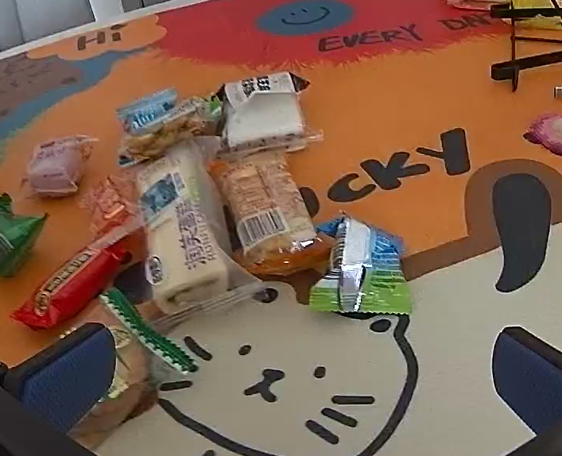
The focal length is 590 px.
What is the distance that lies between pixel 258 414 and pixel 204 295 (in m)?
0.064

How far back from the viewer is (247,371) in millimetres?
267

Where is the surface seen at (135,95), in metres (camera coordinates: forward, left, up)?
(0.476, 0.122, 0.109)

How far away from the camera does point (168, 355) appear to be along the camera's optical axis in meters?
0.261

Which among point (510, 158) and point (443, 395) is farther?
point (510, 158)

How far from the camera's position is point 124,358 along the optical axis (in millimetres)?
253

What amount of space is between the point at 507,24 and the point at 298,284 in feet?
1.135

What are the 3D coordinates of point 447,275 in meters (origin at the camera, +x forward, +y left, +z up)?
(0.292, -0.084, -0.024)

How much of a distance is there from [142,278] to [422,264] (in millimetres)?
149

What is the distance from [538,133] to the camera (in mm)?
364

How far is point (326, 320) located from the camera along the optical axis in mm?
283

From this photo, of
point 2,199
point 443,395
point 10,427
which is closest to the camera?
point 10,427

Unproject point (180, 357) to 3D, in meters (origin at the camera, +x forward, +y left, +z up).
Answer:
(0.260, 0.045, -0.058)

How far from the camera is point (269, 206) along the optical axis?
1.018 feet

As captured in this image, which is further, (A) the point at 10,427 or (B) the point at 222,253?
(B) the point at 222,253

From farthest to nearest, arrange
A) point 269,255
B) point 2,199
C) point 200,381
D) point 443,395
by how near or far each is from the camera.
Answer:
point 2,199, point 269,255, point 200,381, point 443,395

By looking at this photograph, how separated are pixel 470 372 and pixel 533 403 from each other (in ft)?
0.494

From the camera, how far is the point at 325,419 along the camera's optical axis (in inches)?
9.60

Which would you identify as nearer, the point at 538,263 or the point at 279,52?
the point at 538,263

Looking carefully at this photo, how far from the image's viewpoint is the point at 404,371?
0.255 meters

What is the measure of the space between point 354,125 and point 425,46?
0.133 metres

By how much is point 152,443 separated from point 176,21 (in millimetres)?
467

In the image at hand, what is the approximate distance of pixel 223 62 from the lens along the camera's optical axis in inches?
19.67
